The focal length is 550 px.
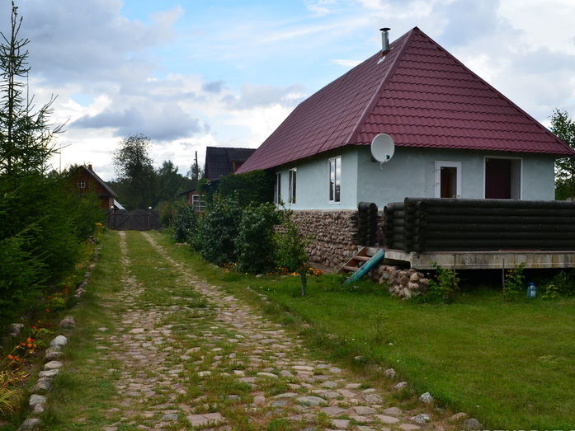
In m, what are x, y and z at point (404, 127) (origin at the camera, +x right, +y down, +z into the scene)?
(3.13, -2.36, 14.66)

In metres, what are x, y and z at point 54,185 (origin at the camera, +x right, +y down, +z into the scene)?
(-3.91, -0.50, 9.11)

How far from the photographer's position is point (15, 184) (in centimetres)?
815

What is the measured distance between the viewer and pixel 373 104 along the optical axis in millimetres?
15065

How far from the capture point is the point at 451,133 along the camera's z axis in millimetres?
14926

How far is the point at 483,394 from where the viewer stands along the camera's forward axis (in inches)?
204

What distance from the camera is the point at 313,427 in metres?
4.59

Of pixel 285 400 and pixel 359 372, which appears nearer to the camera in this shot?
pixel 285 400

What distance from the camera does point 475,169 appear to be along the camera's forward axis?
15270mm

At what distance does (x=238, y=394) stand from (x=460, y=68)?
14490 millimetres

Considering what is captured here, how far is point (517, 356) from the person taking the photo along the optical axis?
6.56 meters

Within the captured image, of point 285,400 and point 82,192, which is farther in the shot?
point 82,192

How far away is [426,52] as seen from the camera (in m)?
17.2

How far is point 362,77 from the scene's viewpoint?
19.2 m

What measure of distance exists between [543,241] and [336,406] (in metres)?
8.25

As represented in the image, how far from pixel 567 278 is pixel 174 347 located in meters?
8.43

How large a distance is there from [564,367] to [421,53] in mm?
12941

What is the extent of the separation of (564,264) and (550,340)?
4760mm

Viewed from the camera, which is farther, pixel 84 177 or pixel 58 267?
pixel 84 177

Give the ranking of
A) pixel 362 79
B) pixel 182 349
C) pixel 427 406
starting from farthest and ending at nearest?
pixel 362 79
pixel 182 349
pixel 427 406

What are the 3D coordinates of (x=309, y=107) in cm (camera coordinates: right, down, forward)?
(101, -494, 2494)

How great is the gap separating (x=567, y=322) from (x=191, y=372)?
5949 mm

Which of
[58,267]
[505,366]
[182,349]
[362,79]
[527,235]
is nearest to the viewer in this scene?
[505,366]
